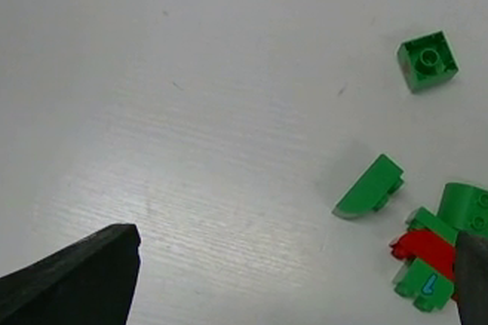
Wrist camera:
Query: Must the end effector translate rightward to align with the green brick at (x=420, y=282)? (yes/no)
Result: yes
Query: Advance the TCP 4.3 centimeters along its approach direction: would it remain short of the green brick at (x=420, y=282)? (yes/no)
Result: yes
Query: Exercise: find the lateral displacement from the fingertips to the small green lego at (x=380, y=180).
Result: 4.6 centimeters to the right
Query: If I'm looking through this camera, how far away is the small green lego at (x=380, y=180)?
Result: about 37.6 centimeters
